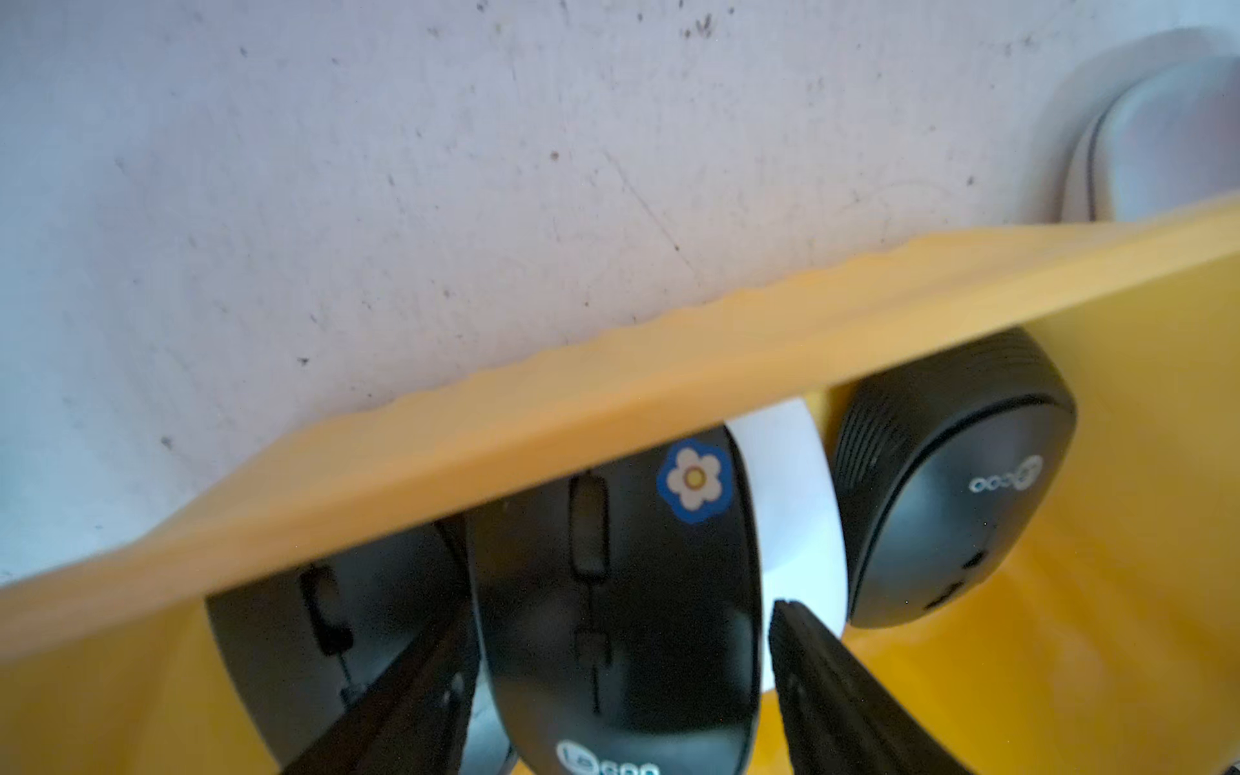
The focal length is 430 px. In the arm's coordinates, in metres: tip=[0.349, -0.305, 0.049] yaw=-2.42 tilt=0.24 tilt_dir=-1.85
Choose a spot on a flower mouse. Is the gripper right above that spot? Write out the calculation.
Flower mouse: at (614, 657)
Where the gripper would land: (622, 626)
Error right in the picture ≈ -0.004 m
Error up in the picture ≈ 0.006 m (as if seen from straight overhead; perspective puts the point's pixel below the landing spot)
Picture right, in the arm's axes = (cos(yaw), sin(yaw)) = (cos(-2.42), sin(-2.42)) = (-0.751, -0.661)
Picture up, in the arm's axes = (-sin(yaw), cos(yaw)) = (0.661, -0.751)
Move = error right × picture right + error up × picture up = -0.004 × (-0.751, -0.661) + 0.006 × (0.661, -0.751) = (0.007, -0.002) m
Target = tip + move = (0.349, -0.305) + (0.007, -0.002) = (0.356, -0.307) m
Distance to move = √(0.007² + (-0.002)²) = 0.007 m
Lined up (within 0.02 m)? 0.007 < 0.02, so yes
